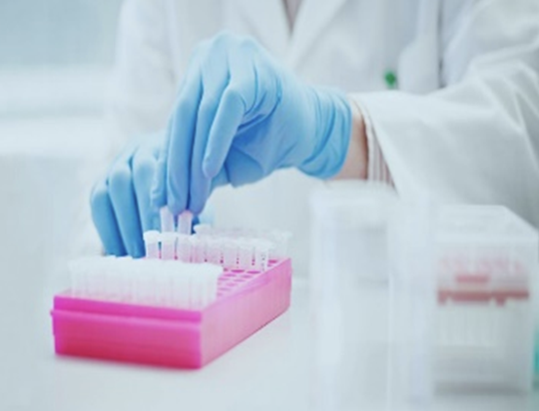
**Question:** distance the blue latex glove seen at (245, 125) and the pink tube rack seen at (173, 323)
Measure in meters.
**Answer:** 0.280

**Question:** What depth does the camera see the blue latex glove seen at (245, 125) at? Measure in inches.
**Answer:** 37.4

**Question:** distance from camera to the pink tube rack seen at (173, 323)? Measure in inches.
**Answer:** 27.9

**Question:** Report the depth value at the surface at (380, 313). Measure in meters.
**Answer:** 0.649

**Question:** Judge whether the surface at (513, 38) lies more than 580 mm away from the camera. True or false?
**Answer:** true

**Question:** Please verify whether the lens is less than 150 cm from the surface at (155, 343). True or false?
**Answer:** true

